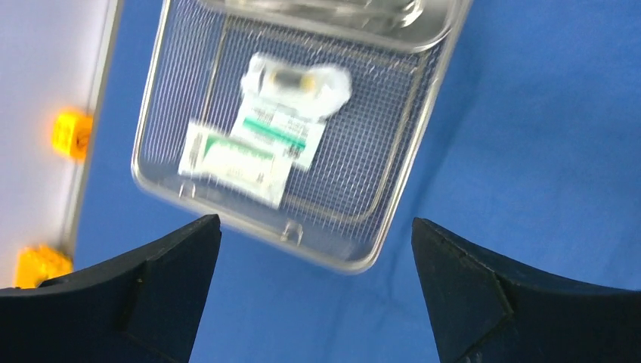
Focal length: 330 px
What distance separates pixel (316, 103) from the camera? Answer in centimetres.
31.0 cm
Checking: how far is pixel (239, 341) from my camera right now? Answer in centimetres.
37.3 cm
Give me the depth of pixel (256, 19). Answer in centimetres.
32.7 cm
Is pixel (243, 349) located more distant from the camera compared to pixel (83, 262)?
No
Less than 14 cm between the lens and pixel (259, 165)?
No
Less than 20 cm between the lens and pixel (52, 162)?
No
